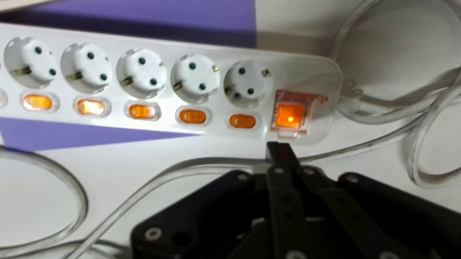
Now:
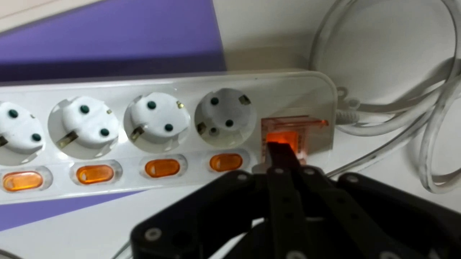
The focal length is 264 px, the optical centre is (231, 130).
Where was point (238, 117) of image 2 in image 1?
[259, 86]
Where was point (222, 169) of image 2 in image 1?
[238, 126]
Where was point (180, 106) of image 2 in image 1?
[214, 70]
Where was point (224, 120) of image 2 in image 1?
[246, 88]
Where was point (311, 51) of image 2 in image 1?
[330, 43]
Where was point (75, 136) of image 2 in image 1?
[131, 81]
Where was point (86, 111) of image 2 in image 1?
[143, 62]
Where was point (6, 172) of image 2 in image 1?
[80, 98]
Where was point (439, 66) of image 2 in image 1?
[443, 74]
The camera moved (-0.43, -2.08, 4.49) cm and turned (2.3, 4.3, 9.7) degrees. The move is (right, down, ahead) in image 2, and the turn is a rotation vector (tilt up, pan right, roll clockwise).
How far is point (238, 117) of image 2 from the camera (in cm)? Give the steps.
Match in image 1: (259, 86)
Lens distortion: small
Without the rotation = (259, 86) rotated by (-2.3, -4.3, -9.7) degrees = (232, 95)
Shift in y = 95 - 117 = -22 px
Pixels from centre = 95 - 130 = -35 px
Depth = (focal length * move down - pixels from centre * move ahead) / shift = (264 * (-2.08) - (-35) * 4.49) / (-22) = (-549.12 - (-157.15)) / (-22) = -391.97 / (-22) = 17.8 cm
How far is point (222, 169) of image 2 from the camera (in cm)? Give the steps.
Match in image 1: (238, 126)
Lens distortion: small
Without the rotation = (238, 126) rotated by (-2.3, -4.3, -9.7) degrees = (218, 137)
Shift in y = 137 - 169 = -32 px
Pixels from centre = 137 - 130 = 7 px
Depth = (focal length * move down - pixels from centre * move ahead) / shift = (264 * (-2.08) - 7 * 4.49) / (-32) = (-549.12 - 31.43) / (-32) = -580.55 / (-32) = 18.1 cm
